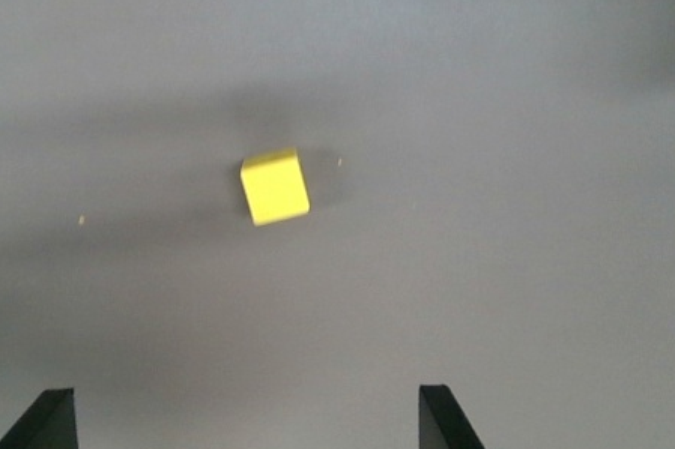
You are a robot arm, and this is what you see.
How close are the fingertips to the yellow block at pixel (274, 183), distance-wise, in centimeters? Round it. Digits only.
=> 33
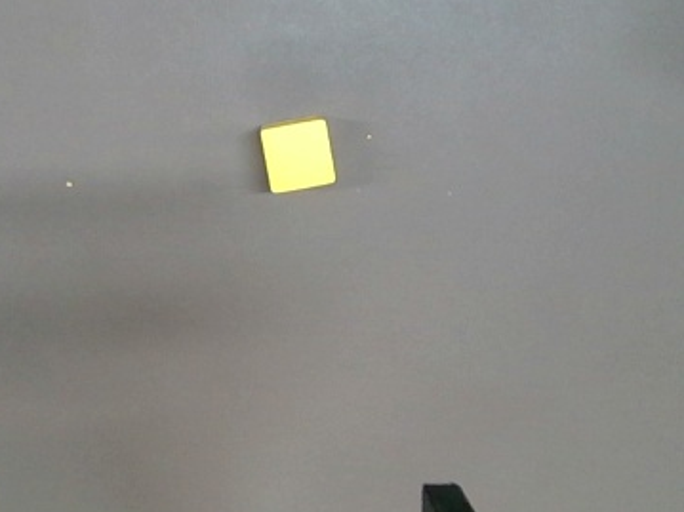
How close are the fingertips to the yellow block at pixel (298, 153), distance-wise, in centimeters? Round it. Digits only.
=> 41
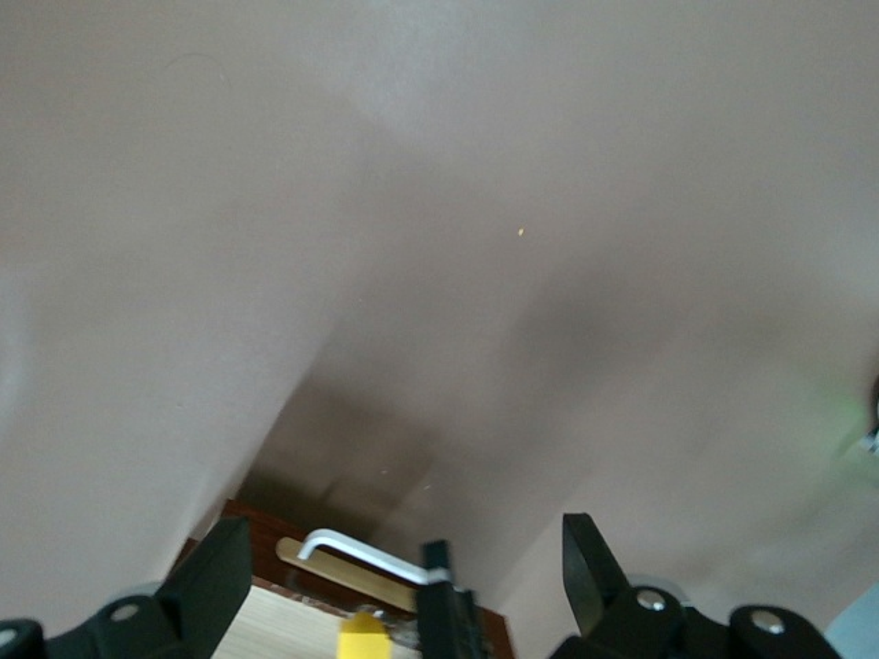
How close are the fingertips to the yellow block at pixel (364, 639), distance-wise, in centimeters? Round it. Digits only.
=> 39
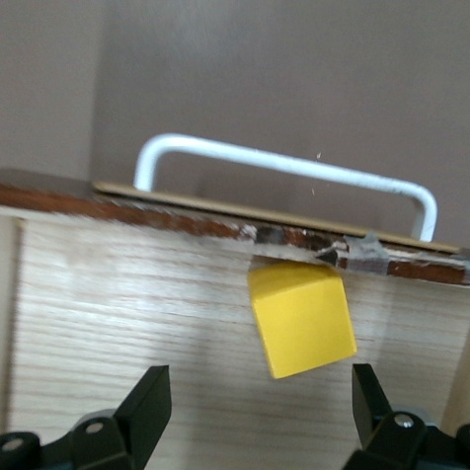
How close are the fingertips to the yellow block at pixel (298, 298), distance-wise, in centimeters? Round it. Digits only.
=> 4
